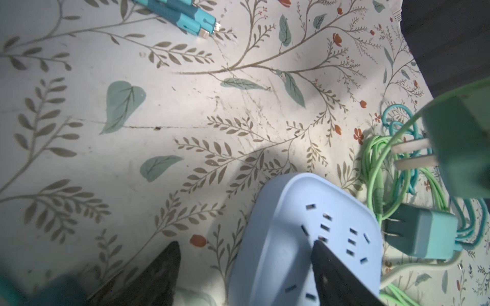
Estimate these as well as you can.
With the gripper as reference, the blue socket near (305, 238) sits to the right.
In the gripper's frame, the blue socket near (305, 238) sits relative to its pointing line, up or down, at 0.2 cm up.
The z-distance from the camera to the blue socket near (305, 238) is 9.9 cm.
